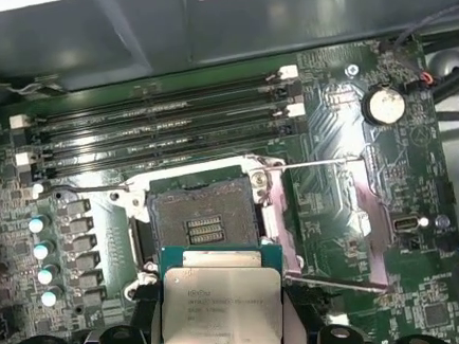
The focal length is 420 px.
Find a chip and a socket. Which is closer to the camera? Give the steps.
Chip: at (220, 320), depth ≈ 14.6 cm
Socket: at (201, 222), depth ≈ 23.7 cm
Compare the depths: 14.6 < 23.7
Closer: chip
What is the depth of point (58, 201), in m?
0.240
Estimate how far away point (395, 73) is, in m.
0.242
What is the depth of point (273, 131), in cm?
23.7
